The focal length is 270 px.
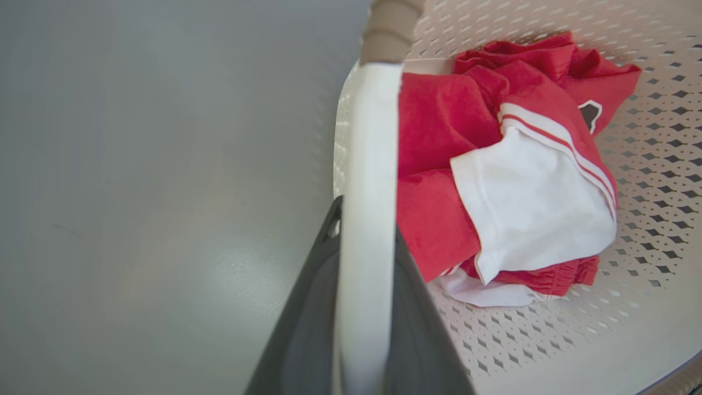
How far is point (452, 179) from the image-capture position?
142mm

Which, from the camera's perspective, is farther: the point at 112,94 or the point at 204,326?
the point at 204,326

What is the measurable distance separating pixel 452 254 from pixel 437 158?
54 millimetres

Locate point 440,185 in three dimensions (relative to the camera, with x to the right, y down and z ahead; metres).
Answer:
(0.048, -0.002, 0.141)

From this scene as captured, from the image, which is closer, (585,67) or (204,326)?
(585,67)

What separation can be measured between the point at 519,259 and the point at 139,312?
0.266 m

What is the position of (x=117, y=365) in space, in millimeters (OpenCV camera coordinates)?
(-175, 133, 190)

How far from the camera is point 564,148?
14.5cm

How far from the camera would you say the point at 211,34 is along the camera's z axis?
16.6 cm

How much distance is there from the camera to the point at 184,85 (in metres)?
0.167

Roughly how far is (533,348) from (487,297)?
41 mm

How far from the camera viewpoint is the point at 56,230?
16.1 centimetres

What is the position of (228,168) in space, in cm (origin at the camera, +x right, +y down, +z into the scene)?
(-8.4, -1.4, 18.6)

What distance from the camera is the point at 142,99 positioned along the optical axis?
0.162m

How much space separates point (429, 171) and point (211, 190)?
5.73 inches

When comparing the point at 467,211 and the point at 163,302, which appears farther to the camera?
the point at 163,302

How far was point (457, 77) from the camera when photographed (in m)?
0.142

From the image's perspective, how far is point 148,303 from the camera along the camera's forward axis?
7.42 inches

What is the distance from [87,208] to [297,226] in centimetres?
13.6

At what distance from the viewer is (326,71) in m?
0.192

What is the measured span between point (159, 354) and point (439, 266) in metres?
0.219
